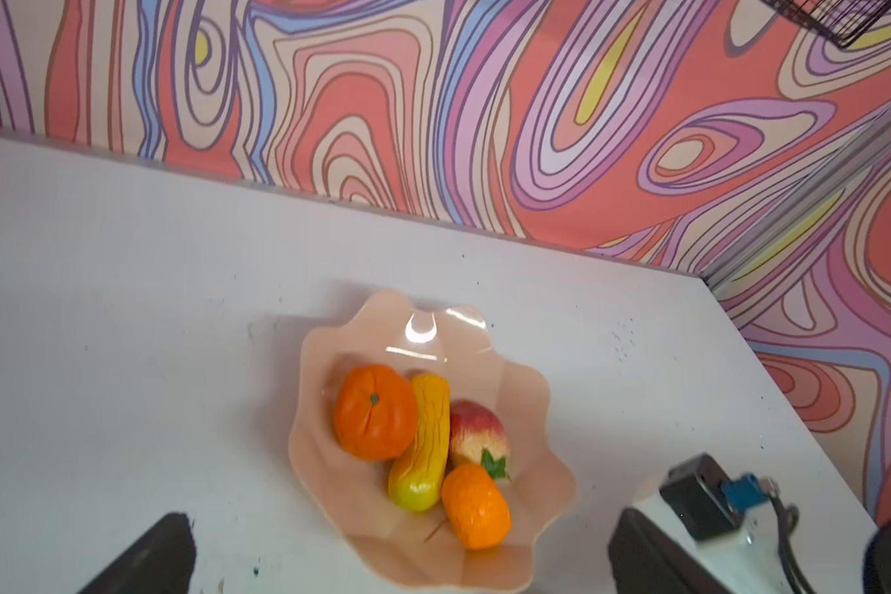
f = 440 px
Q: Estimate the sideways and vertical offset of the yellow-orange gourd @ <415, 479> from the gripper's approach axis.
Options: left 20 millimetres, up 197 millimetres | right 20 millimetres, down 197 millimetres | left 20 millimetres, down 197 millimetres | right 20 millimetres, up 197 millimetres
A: right 20 millimetres, down 197 millimetres
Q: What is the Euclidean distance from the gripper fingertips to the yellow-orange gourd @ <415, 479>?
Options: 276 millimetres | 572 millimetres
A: 276 millimetres
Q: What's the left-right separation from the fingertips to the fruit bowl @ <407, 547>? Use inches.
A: Right 0.5 inches.
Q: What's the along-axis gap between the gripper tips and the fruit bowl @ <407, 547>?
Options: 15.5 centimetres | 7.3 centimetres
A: 15.5 centimetres
